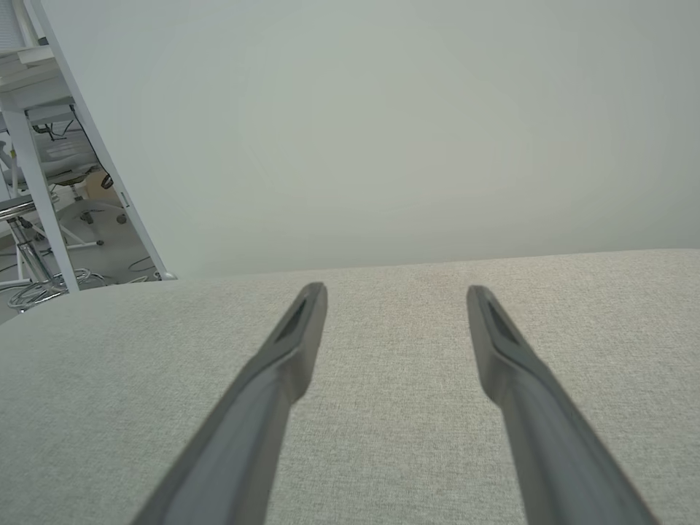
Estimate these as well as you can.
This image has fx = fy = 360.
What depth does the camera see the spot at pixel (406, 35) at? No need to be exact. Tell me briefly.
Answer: The spot at pixel (406, 35) has a depth from the camera of 53 cm.
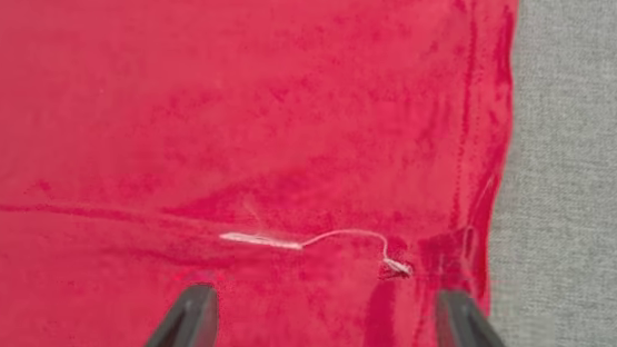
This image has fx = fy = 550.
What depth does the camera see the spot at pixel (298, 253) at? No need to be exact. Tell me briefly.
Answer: The spot at pixel (298, 253) has a depth from the camera of 18 cm.
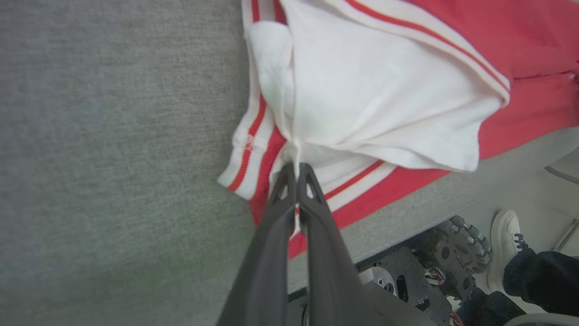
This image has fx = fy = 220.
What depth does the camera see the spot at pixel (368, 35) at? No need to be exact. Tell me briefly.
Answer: The spot at pixel (368, 35) has a depth from the camera of 11 cm.
